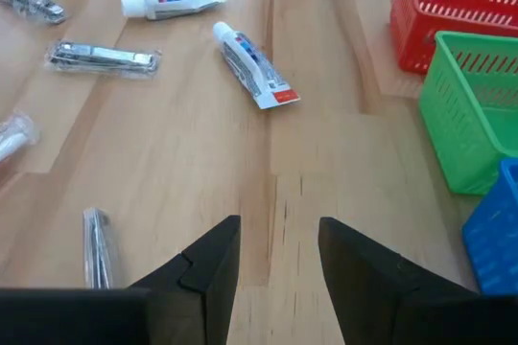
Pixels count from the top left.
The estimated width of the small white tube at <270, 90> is 1.0 inches.
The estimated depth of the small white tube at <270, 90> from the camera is 9.2 inches.
